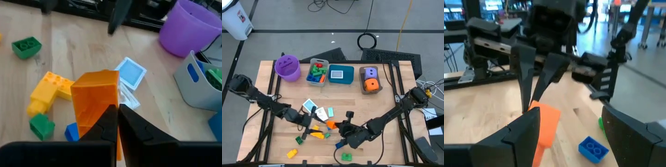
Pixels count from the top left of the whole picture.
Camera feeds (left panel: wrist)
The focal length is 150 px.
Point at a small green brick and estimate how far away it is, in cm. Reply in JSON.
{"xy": [42, 125], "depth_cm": 20.8}
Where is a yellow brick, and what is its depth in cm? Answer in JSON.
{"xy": [49, 90], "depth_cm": 24.7}
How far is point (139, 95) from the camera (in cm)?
35.1
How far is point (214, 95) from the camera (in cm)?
33.3
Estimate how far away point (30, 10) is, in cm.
41.0
